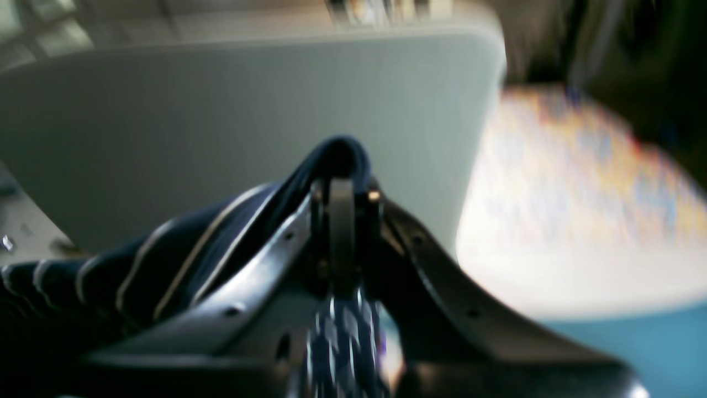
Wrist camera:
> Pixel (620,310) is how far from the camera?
~50.4 centimeters
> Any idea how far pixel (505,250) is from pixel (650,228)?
~32.0 centimeters
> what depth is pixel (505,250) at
~60.6 centimeters
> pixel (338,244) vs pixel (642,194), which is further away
pixel (642,194)
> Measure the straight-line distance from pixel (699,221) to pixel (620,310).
~34.0 centimeters
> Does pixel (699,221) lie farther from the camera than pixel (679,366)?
yes
